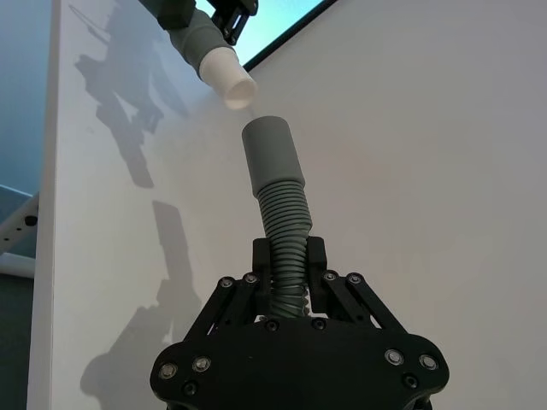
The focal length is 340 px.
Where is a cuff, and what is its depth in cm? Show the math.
Pixel: (271, 154)
Edge pixels: (246, 159), (295, 148)
Apparent size = sqrt((295 - 246)^2 + (159 - 148)^2) = 50 px
Real size: about 2.8 cm
Depth = focal length * real size / apparent size = 340 * 2.8 / 50 = 19.0 cm
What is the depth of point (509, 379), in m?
0.498
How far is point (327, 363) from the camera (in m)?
0.108
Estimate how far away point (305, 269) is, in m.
0.164
